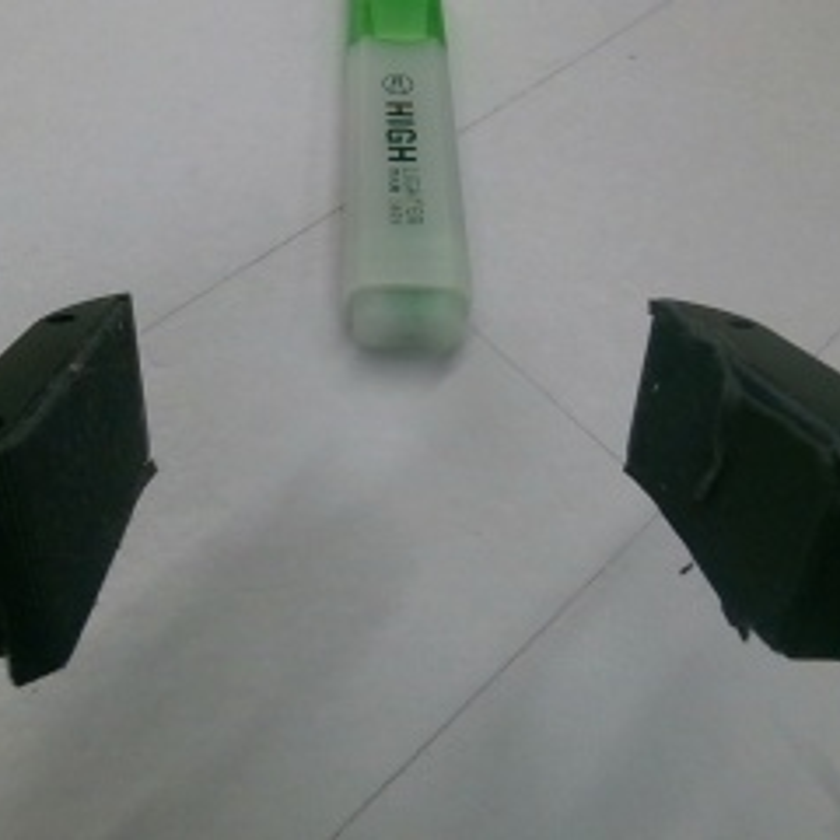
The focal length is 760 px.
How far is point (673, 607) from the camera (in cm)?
13.1
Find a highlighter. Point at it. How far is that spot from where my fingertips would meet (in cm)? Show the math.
Where the fingertips would meet: at (373, 387), depth ≈ 10.8 cm
Highlighter: at (404, 180), depth ≈ 15.8 cm
Forward = object depth - fingertip depth = 15.8 - 10.8 = 5.0 cm
Right of the fingertips ≈ 0.9 cm
Down from the fingertips ≈ -4.5 cm
Straight-line distance = √(forward² + right² + down²) = √(5.0² + 0.9² + (-4.5)²) = 6.8 cm
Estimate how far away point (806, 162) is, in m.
0.18
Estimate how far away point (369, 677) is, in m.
0.12
